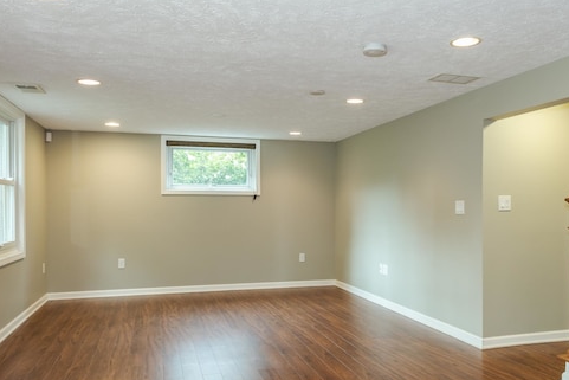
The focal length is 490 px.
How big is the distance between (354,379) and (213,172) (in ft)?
14.3

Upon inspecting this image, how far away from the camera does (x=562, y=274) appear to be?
4.17 m

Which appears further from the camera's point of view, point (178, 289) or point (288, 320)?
point (178, 289)

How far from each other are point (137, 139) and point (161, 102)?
7.12 ft

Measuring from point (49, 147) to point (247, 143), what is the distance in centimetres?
255

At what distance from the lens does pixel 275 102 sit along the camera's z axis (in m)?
4.68

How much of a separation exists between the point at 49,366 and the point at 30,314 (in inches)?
80.1

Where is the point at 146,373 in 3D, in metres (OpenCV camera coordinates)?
(-0.98, 1.31, 3.49)

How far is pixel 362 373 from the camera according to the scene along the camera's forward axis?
3.41m

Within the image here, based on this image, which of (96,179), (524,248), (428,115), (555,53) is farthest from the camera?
(96,179)

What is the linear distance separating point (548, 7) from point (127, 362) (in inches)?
143

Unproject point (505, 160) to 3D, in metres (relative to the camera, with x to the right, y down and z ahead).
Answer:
(1.89, -0.25, 4.06)

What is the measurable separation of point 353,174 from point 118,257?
3350mm

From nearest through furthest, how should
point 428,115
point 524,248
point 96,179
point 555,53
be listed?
point 555,53 → point 524,248 → point 428,115 → point 96,179

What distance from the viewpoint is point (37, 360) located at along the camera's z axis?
3.85 m

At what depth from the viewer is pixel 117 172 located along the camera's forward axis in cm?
665

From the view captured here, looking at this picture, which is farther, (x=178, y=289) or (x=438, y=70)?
(x=178, y=289)

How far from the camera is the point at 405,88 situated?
405cm

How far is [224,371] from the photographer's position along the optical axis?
350cm

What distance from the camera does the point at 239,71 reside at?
3648 mm

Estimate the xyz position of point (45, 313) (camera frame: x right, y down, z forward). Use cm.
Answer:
(-268, 139, 561)

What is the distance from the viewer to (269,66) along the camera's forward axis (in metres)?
3.52

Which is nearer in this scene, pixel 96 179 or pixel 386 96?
pixel 386 96
